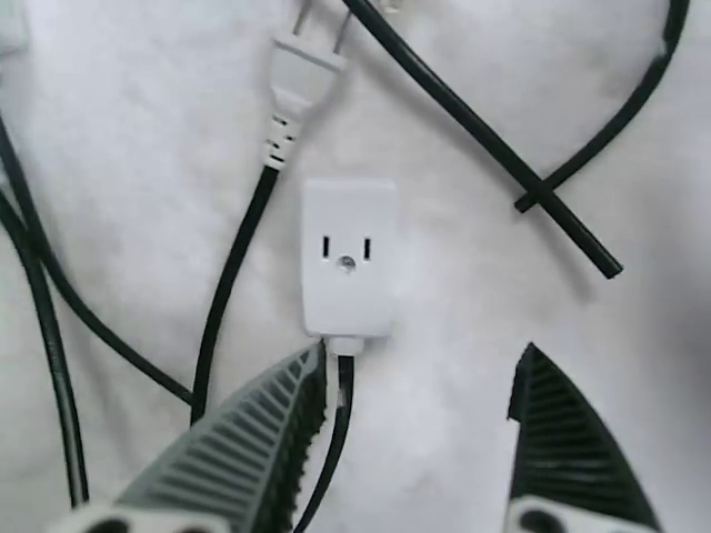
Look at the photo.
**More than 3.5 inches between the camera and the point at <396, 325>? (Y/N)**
Y

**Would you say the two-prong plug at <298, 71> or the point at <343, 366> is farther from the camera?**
point at <343, 366>

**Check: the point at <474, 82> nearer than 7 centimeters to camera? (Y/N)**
N

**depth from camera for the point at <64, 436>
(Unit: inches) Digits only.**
6.5

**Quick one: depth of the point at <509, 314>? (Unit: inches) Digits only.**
6.6

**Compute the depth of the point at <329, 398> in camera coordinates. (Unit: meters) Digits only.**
0.183

